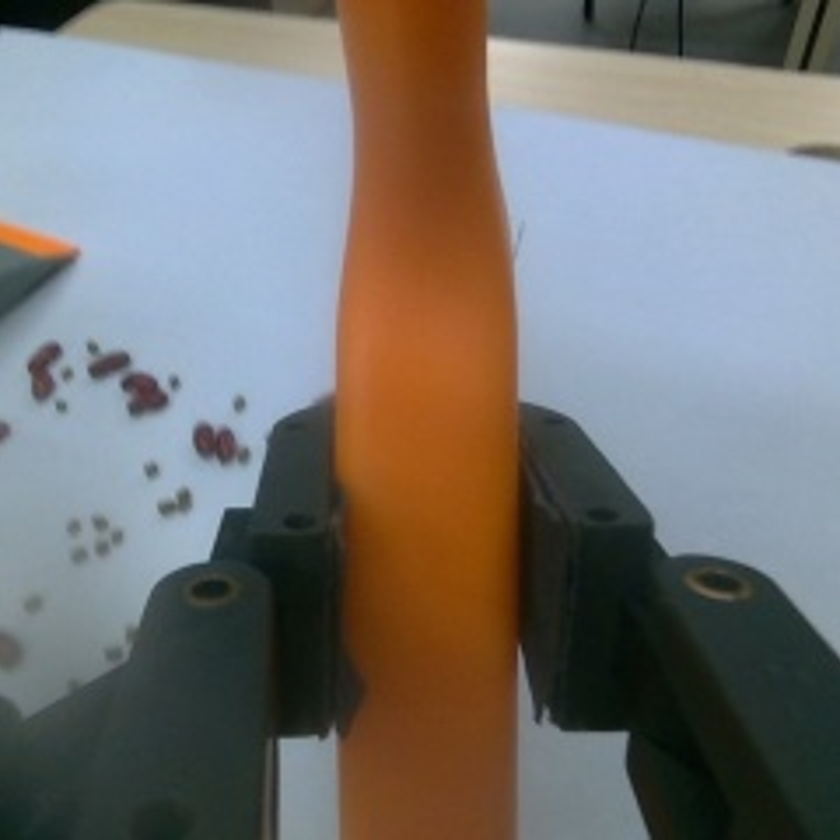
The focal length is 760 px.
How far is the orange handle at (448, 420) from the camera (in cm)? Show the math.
True span ≈ 2.1 cm
Endpoints: (337, 420), (516, 420)
Span in pixels = 516 - 337 = 179 px
Distance = focal length × true span / span in pixels = 760 × 2.1 / 179 = 8.9 cm
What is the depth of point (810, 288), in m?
0.278
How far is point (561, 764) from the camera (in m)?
0.195
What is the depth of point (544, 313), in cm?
29.3
